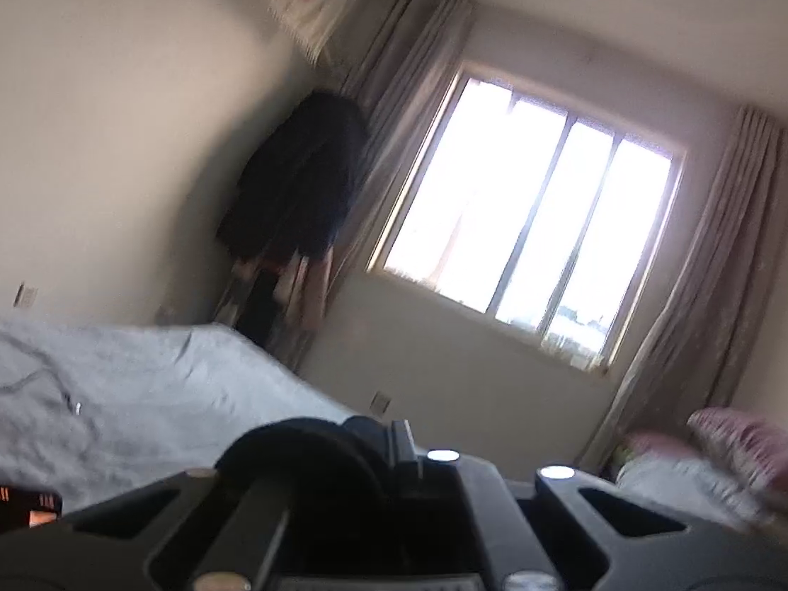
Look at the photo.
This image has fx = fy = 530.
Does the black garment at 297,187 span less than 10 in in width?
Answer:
No
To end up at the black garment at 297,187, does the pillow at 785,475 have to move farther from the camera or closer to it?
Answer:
farther
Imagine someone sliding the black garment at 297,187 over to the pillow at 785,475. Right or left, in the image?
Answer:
right
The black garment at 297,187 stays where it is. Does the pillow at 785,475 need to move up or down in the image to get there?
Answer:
up
